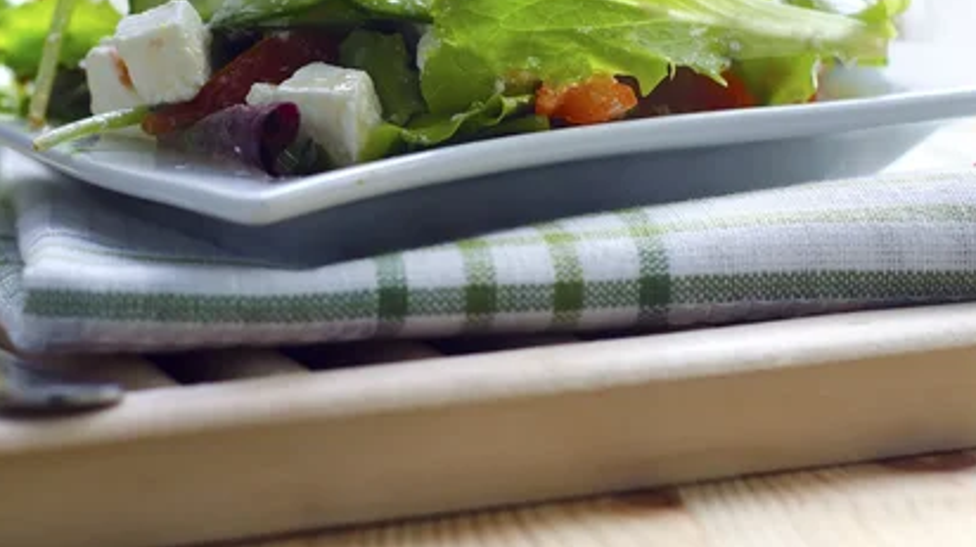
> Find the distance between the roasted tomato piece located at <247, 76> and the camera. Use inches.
18.8 in.
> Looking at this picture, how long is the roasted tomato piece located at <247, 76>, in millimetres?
41 mm.
